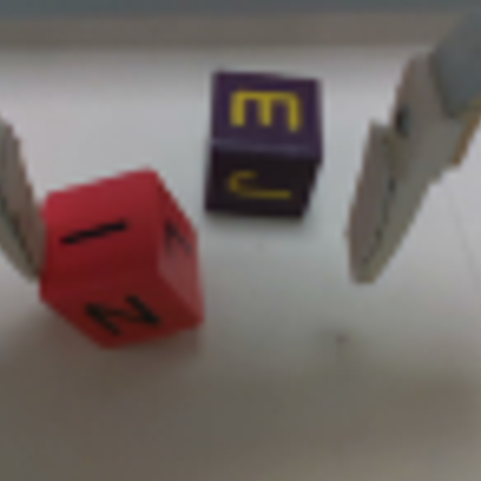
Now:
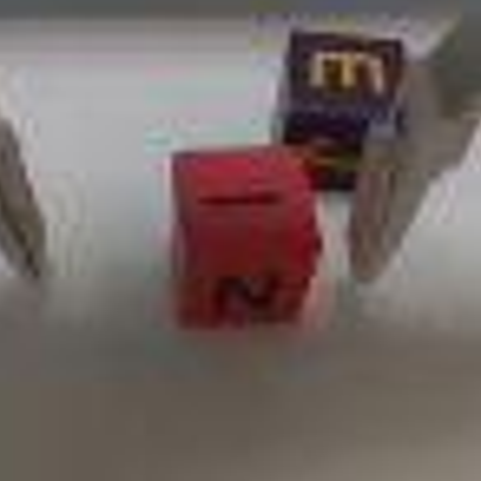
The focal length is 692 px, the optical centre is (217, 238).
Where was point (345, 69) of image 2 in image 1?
[264, 108]
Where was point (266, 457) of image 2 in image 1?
[189, 469]
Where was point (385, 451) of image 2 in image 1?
[298, 460]
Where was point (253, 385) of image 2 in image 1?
[180, 403]
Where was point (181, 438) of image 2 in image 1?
[111, 454]
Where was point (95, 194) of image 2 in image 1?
hidden
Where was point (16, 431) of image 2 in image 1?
out of view
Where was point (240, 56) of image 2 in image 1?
[177, 88]
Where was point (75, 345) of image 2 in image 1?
[15, 370]
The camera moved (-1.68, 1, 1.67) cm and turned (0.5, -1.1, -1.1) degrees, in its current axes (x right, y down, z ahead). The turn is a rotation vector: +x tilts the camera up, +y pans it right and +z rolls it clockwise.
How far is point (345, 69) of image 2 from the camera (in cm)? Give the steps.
Match in image 1: (264, 108)
Lens distortion: small
Without the rotation = (264, 108) rotated by (-0.5, 1.1, 1.1) degrees = (280, 115)
Disparity in x = 280 − 345 = -65 px
Pixels from centre = 280 − 217 = 63 px
Depth = (focal length × move right − pixels from centre × move ahead) / disparity = (692 × (-1.68) − 63 × 1.67) / (-65) = (-1162.56 − 105.21) / (-65) = -1267.77 / (-65) = 19.5 cm
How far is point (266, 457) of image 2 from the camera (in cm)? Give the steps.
Match in image 1: (189, 469)
Lens distortion: small
Without the rotation = (189, 469) rotated by (-0.5, 1.1, 1.1) degrees = (198, 475)
Disparity in x = 198 − 266 = -68 px
Pixels from centre = 198 − 217 = -19 px
Depth = (focal length × move right − pixels from centre × move ahead) / disparity = (692 × (-1.68) − (-19) × 1.67) / (-68) = (-1162.56 − (-31.73)) / (-68) = -1130.83 / (-68) = 16.6 cm
